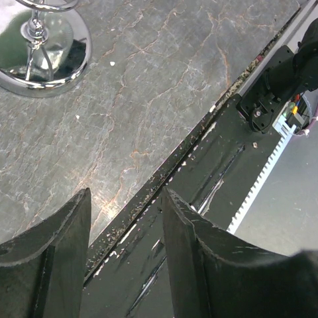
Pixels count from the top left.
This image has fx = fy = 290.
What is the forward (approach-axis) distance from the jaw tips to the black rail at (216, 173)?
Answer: Roughly 17.7 centimetres ahead of the tips.
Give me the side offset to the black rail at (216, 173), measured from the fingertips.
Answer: 13.1 centimetres to the right.
